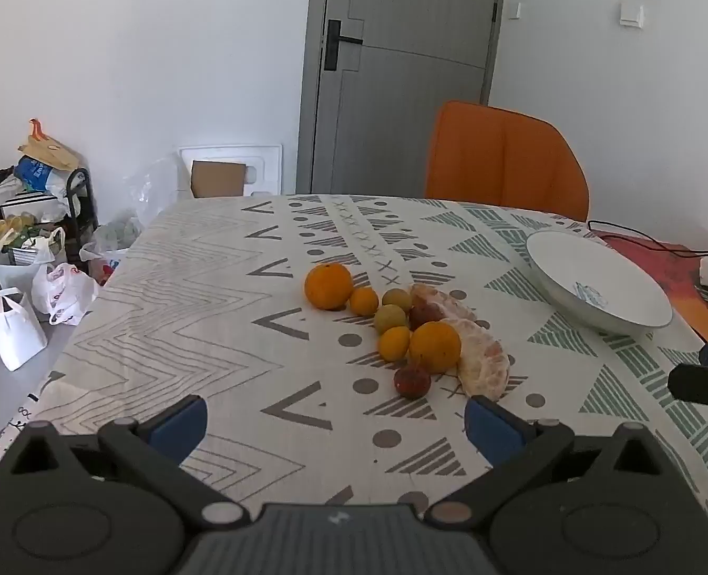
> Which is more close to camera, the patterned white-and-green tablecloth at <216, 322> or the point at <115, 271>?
the patterned white-and-green tablecloth at <216, 322>
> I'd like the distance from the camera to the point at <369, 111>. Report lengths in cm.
164.7 centimeters
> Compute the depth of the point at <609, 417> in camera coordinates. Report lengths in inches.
10.2 inches
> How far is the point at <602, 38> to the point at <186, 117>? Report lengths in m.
1.681 meters
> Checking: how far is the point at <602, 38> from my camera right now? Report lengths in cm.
92.9 centimeters
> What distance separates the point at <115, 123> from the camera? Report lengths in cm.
140.9 centimeters
